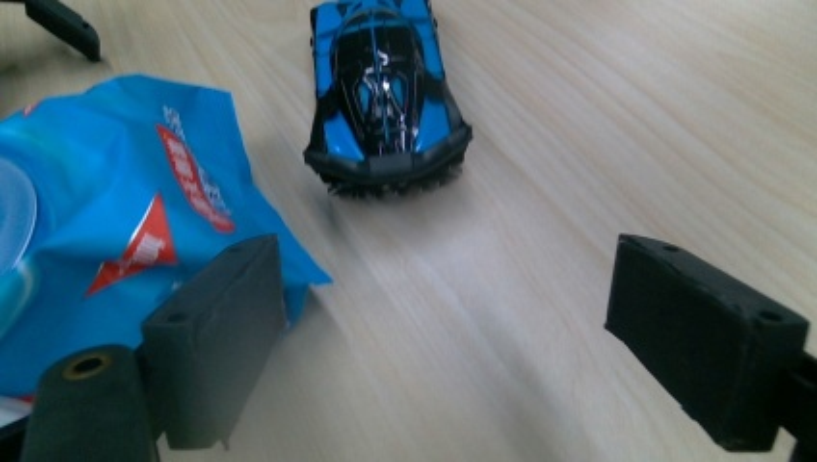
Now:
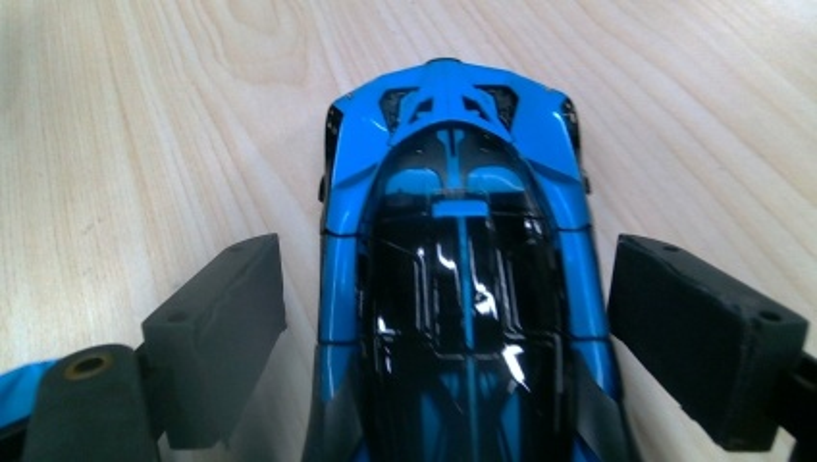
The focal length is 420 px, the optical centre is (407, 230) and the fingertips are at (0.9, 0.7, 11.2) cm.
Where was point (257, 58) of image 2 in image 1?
[267, 11]
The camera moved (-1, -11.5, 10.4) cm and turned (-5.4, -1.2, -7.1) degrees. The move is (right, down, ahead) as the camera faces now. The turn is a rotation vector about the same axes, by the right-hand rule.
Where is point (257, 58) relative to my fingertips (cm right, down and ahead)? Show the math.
Match in image 1: (267, 11)
Lens distortion: small
With the camera's turn undone = (267, 11) rotated by (5.4, 1.2, 7.1) degrees = (301, -57)
Disparity in y = -57 - 58 = -115 px
Pixels from centre = -57 - 230 = -287 px
Depth = (focal length · move down - pixels from centre · move ahead) / disparity = (420 · (-11.5) - (-287) · 10.4) / (-115) = (-4830 - (-2984.8)) / (-115) = -1845.2 / (-115) = 16.0 cm
Right of the camera = (x - centre x) · depth / focal length = (257 - 407) · 16.0 / 420 = -5.7 cm
Down from the camera = (y - centre y) · depth / focal length = (58 - 230) · 16.0 / 420 = -6.6 cm
From the fingertips = (right, down, depth) - fingertips = (-5.7, -6.6, 16.0) - (0.9, 0.7, 11.2) = (-6.6, -7.3, 4.8) cm
Between the fingers? no
